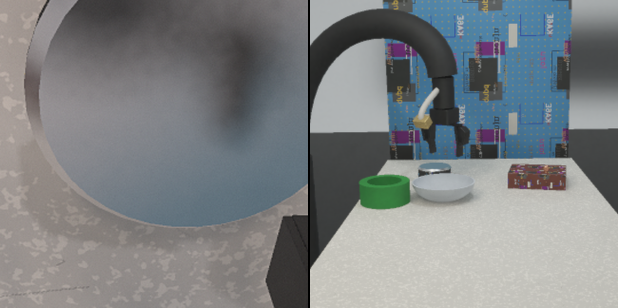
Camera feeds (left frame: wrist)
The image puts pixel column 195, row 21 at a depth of 4.7 inches.
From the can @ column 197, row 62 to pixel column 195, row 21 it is 0.4 inches.
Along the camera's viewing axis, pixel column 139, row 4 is 4.5 inches out.
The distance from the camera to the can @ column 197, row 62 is 4.9 inches.
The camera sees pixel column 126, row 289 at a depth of 8.5 inches.
